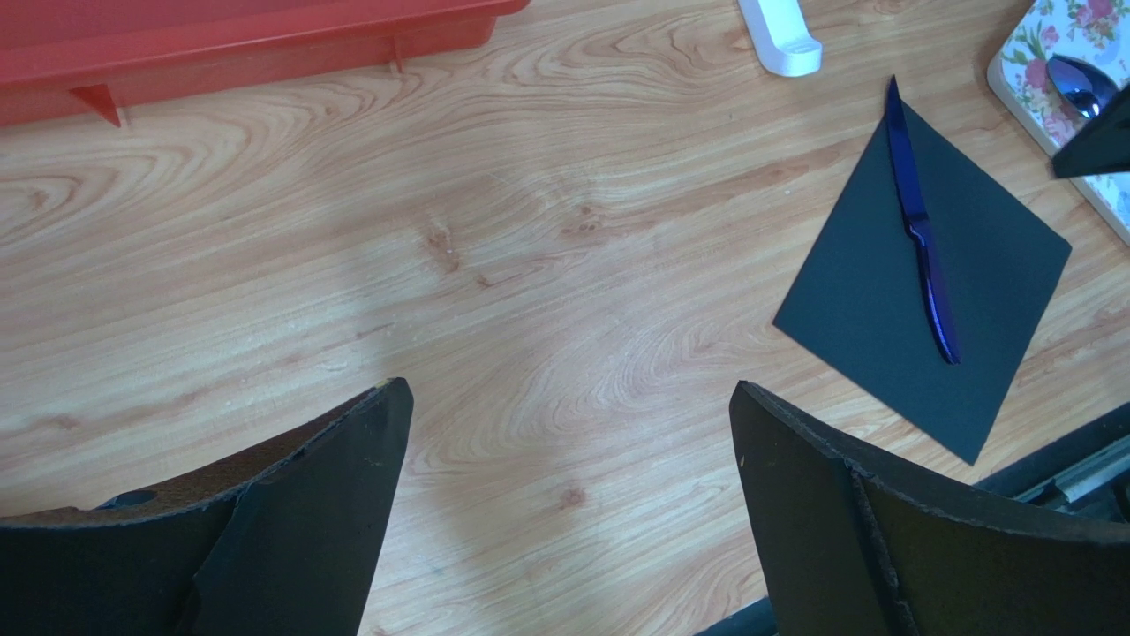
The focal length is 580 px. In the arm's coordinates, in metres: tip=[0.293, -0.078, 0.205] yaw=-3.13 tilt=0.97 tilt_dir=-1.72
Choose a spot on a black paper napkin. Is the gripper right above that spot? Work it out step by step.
Black paper napkin: pixel (853, 314)
Spot straight below the gripper: (497, 378)
Offset right in the image ≈ 0.249 m
Offset up in the image ≈ 0.046 m
Image right, in the arm's axes = (cos(yaw), sin(yaw)) = (cos(-3.13), sin(-3.13)) = (-1.000, -0.012)
Image up, in the arm's axes = (-sin(yaw), cos(yaw)) = (0.012, -1.000)
Move = offset right * image right + offset up * image up = 0.249 * (-1.000, -0.012) + 0.046 * (0.012, -1.000) = (-0.248, -0.049) m
Target = tip + move = (0.293, -0.078) + (-0.248, -0.049) = (0.045, -0.127) m
Distance to move = sqrt((-0.248)^2 + (-0.049)^2) = 0.253 m
Lined up (within 0.02 m)? 0.253 >= 0.02, so no
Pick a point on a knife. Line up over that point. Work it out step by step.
Knife: pixel (915, 219)
Spot straight below the gripper: (497, 378)
Offset right in the image ≈ 0.299 m
Offset up in the image ≈ 0.117 m
Image right, in the arm's axes = (cos(yaw), sin(yaw)) = (cos(-3.13), sin(-3.13)) = (-1.000, -0.012)
Image up, in the arm's axes = (-sin(yaw), cos(yaw)) = (0.012, -1.000)
Move = offset right * image right + offset up * image up = 0.299 * (-1.000, -0.012) + 0.117 * (0.012, -1.000) = (-0.298, -0.121) m
Target = tip + move = (0.293, -0.078) + (-0.298, -0.121) = (-0.005, -0.199) m
Distance to move = sqrt((-0.298)^2 + (-0.121)^2) = 0.322 m
Lined up to begin with (within 0.02 m)? 0.322 >= 0.02, so no
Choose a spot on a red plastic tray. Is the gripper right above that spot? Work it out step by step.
Red plastic tray: pixel (95, 54)
Spot straight below the gripper: (497, 378)
Offset right in the image ≈ -0.174 m
Offset up in the image ≈ 0.132 m
Image right, in the arm's axes = (cos(yaw), sin(yaw)) = (cos(-3.13), sin(-3.13)) = (-1.000, -0.012)
Image up, in the arm's axes = (-sin(yaw), cos(yaw)) = (0.012, -1.000)
Move = offset right * image right + offset up * image up = -0.174 * (-1.000, -0.012) + 0.132 * (0.012, -1.000) = (0.176, -0.130) m
Target = tip + move = (0.293, -0.078) + (0.176, -0.130) = (0.469, -0.208) m
Distance to move = sqrt(0.176^2 + (-0.130)^2) = 0.219 m
Lined up (within 0.02 m)? 0.219 >= 0.02, so no
